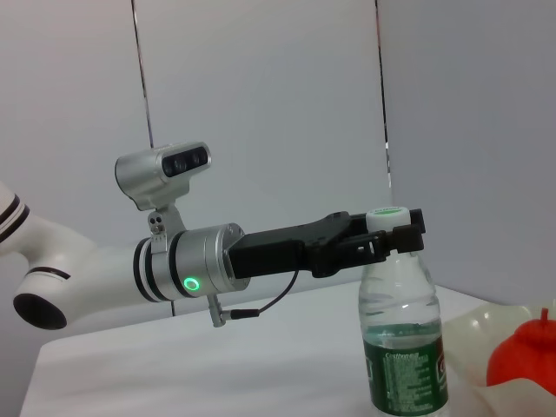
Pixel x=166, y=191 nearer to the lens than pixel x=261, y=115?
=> yep
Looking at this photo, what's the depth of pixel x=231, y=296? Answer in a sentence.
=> It's about 85.2 cm away.
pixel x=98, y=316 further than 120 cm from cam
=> nope
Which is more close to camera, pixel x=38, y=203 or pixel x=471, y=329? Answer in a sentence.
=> Pixel x=471, y=329 is the nearer one.
